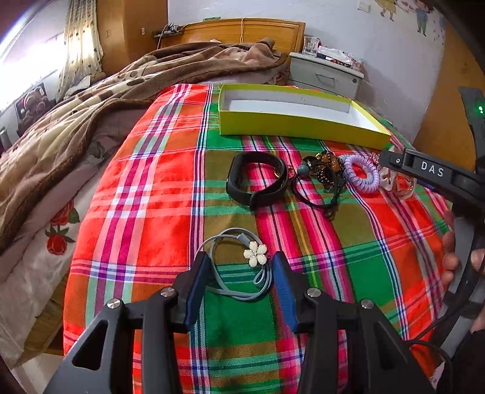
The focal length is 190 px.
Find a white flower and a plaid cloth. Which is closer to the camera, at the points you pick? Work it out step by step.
White flower: pixel (255, 253), depth: about 12.7 cm
Plaid cloth: pixel (160, 198), depth: about 15.6 cm
Comparison: 12.7 < 15.6
Answer: white flower
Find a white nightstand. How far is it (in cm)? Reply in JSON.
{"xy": [310, 71], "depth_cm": 71.9}
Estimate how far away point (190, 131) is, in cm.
22.9
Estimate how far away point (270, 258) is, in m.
0.128
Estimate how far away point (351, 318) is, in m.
0.061
